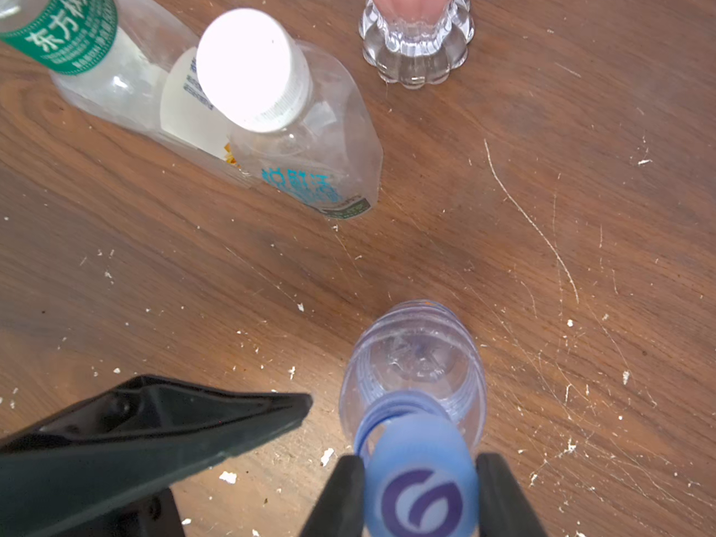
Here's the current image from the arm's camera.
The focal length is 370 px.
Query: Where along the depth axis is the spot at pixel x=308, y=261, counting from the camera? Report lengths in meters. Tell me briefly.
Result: The distance from the camera to the spot at pixel x=308, y=261 is 0.318 m.
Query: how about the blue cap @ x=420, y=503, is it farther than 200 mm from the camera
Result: no
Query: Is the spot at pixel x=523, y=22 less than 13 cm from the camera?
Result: no
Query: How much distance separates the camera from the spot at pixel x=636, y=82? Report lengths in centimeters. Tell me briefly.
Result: The camera sees the spot at pixel x=636, y=82 at a depth of 28.6 cm.
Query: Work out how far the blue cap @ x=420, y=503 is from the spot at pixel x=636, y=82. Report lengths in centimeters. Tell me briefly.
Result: The distance from the blue cap @ x=420, y=503 to the spot at pixel x=636, y=82 is 36.1 cm.
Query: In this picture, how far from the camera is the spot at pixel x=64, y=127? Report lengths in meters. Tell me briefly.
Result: The camera sees the spot at pixel x=64, y=127 at a depth of 0.352 m.
